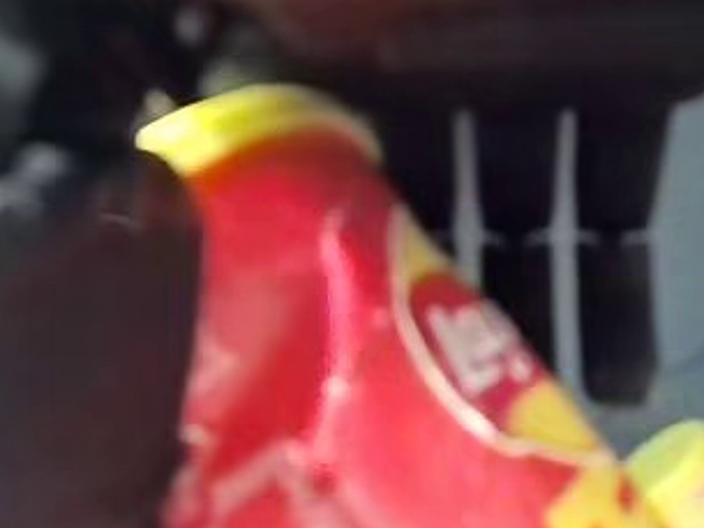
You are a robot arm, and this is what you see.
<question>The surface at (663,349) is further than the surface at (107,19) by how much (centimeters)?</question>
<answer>38.3 centimetres</answer>
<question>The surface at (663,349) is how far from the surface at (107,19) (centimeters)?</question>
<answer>45.6 centimetres</answer>
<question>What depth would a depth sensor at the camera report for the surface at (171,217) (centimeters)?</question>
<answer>7.2 centimetres</answer>
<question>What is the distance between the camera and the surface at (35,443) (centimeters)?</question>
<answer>7.2 centimetres</answer>
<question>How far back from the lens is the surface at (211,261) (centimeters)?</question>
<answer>7.9 centimetres</answer>
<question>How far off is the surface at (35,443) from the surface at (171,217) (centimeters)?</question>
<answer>2.4 centimetres</answer>
